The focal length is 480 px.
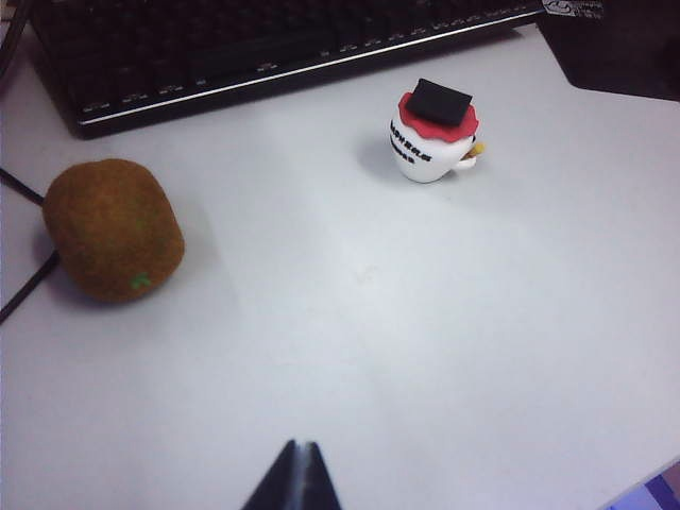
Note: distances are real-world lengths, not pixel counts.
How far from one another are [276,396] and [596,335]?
177mm

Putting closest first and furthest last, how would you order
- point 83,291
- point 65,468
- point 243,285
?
point 65,468
point 83,291
point 243,285

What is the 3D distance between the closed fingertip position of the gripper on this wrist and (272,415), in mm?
126

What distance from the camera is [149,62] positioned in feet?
1.04

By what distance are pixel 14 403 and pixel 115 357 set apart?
1.64 inches

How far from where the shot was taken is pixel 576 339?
10.37 inches

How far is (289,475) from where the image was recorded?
8.4 centimetres

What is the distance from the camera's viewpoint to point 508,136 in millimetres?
379

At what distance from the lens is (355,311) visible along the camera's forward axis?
0.838 ft

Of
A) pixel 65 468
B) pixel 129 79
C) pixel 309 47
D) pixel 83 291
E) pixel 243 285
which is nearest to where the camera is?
pixel 65 468

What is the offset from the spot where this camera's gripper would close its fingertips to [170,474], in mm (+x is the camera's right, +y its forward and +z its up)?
(-62, 99, -49)

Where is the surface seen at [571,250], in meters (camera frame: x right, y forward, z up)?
(0.141, 0.307, 0.004)

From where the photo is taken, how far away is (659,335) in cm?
27.3

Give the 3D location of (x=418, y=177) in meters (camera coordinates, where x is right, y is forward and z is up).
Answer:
(0.046, 0.320, 0.052)

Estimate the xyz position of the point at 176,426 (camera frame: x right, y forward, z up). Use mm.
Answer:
(-73, 206, -72)

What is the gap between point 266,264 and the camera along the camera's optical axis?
0.27 m

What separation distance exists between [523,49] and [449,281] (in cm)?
31.5

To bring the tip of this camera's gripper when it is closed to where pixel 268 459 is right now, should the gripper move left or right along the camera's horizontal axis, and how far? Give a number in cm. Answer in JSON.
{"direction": "left", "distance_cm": 2.5}

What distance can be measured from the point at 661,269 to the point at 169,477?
30.3 centimetres

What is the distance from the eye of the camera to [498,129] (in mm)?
384

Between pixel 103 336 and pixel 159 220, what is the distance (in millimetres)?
61

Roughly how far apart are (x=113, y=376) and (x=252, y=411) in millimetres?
64

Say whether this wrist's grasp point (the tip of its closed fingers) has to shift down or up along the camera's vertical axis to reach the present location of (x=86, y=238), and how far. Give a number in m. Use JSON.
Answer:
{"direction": "up", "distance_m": 0.046}

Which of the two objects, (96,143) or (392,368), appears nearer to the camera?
(392,368)

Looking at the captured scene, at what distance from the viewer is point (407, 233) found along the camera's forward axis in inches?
11.70

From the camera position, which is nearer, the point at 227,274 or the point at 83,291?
the point at 83,291
